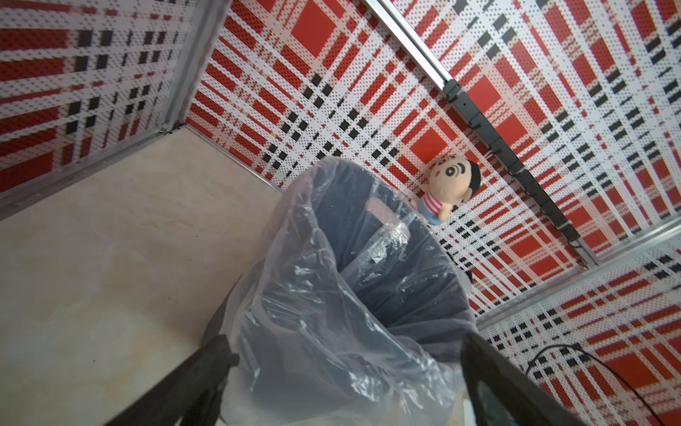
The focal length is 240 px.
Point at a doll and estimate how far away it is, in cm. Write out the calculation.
Pixel: (455, 175)
Edge pixels: (430, 171), (461, 201)
Apparent size = √((461 − 430)² + (201 − 171)²) = 43 px
Physical size ≈ 9.9 cm
Distance from the camera = focal length × physical size / apparent size = 240 × 9.9 / 43 = 55.3 cm
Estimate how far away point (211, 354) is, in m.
0.09
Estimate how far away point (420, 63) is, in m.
0.49
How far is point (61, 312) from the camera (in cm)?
26.3
